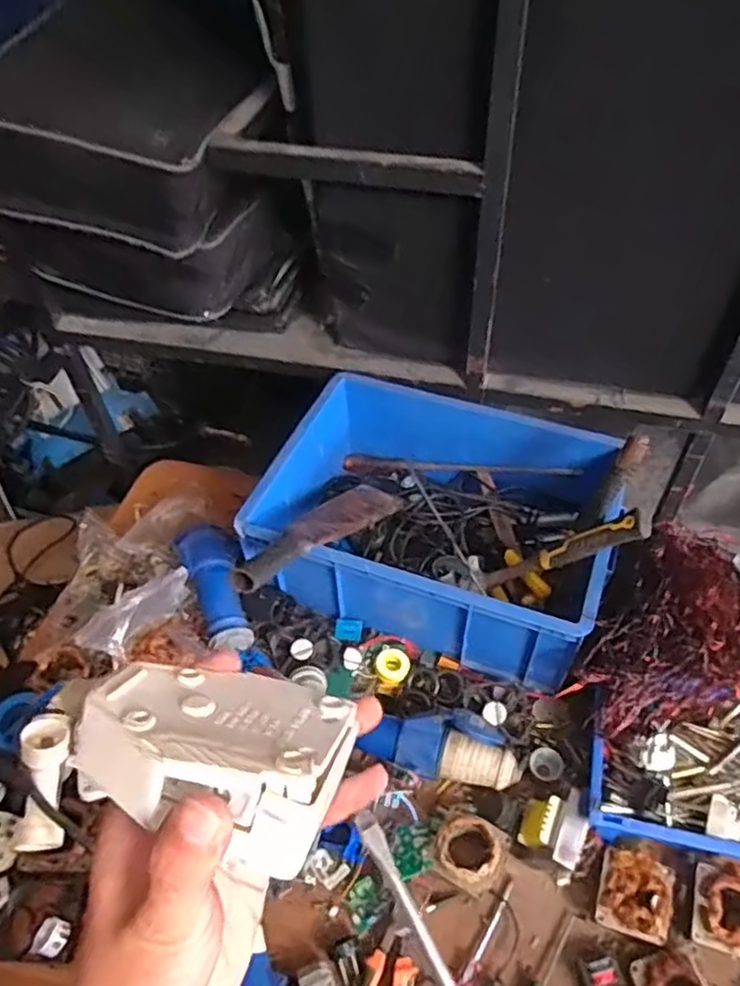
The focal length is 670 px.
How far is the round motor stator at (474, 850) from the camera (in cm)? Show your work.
Edges: (472, 815), (472, 896)
Actual size ~ 9.6 cm
Size in the image = 896 - 815 = 81 px
Distance from the camera = focal length * actual size / size in the image = 670 * 9.6 / 81 = 79.4 cm
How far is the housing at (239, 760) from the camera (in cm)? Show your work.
Edges: (82, 707), (332, 802)
Actual size ~ 9.7 cm
Size in the image = sqrt((332 - 82)**2 + (802 - 707)**2) = 267 px
Distance from the camera = focal length * actual size / size in the image = 670 * 9.7 / 267 = 24.3 cm
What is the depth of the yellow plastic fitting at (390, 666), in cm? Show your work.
Edges: (392, 647), (392, 685)
Actual size ~ 5.3 cm
Size in the image = 685 - 647 = 38 px
Distance from the camera = focal length * actual size / size in the image = 670 * 5.3 / 38 = 93.4 cm
